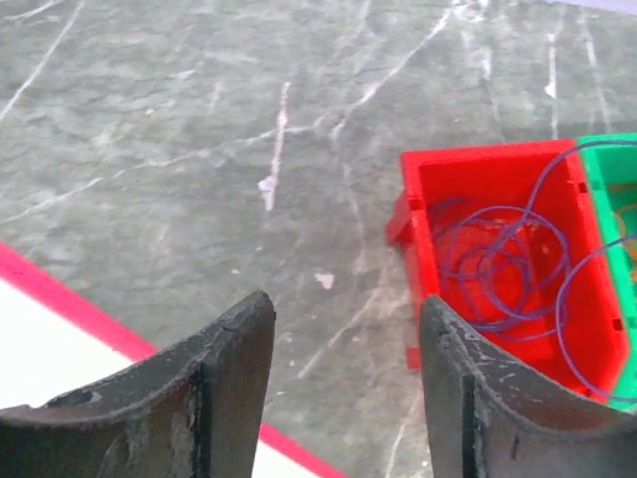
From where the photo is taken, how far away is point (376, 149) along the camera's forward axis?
1.344 feet

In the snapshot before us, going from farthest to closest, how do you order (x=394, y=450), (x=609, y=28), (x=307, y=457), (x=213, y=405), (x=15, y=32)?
(x=609, y=28)
(x=15, y=32)
(x=394, y=450)
(x=307, y=457)
(x=213, y=405)

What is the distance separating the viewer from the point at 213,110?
409mm

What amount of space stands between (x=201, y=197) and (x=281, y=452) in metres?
0.22

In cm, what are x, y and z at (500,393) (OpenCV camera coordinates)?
(2.8, 2.3, 7.8)

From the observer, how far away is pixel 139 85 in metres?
0.41

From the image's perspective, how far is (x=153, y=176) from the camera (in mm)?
393

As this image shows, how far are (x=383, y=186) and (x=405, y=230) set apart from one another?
5.9cm

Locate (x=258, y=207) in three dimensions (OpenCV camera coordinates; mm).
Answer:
(-43, -23, 392)

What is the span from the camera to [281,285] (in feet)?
1.24

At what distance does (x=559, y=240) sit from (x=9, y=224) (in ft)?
1.22

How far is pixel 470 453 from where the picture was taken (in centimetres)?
7.7

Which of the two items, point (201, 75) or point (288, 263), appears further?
point (201, 75)

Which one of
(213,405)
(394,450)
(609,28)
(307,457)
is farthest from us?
(609,28)

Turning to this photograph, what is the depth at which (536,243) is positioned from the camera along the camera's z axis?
38.1 cm

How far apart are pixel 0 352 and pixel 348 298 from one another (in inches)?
10.49

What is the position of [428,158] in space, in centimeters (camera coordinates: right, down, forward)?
(6.8, -5.0, 32.3)

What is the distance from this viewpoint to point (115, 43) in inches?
16.44

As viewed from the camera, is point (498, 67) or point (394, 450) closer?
point (394, 450)

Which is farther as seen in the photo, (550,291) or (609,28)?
(609,28)

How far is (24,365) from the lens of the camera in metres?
0.14

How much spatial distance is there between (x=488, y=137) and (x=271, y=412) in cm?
26.6

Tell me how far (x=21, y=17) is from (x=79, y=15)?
0.134ft
